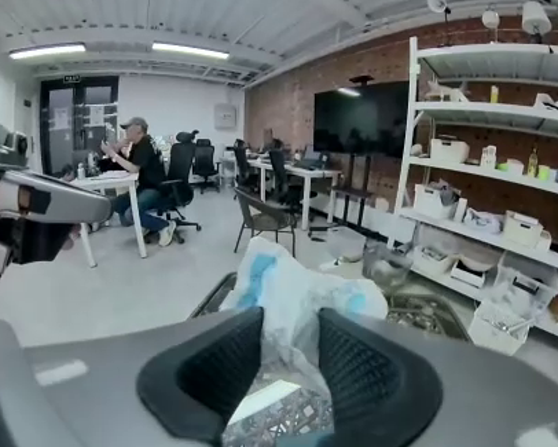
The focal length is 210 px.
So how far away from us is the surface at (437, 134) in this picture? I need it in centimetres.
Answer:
154.5cm
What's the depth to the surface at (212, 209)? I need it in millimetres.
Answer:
3222mm
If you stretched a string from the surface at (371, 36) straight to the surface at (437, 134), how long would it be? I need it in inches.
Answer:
56.9in
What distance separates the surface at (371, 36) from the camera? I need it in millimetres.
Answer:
1755mm
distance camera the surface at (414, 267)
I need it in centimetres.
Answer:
143.7cm
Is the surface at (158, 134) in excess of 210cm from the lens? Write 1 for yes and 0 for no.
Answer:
1
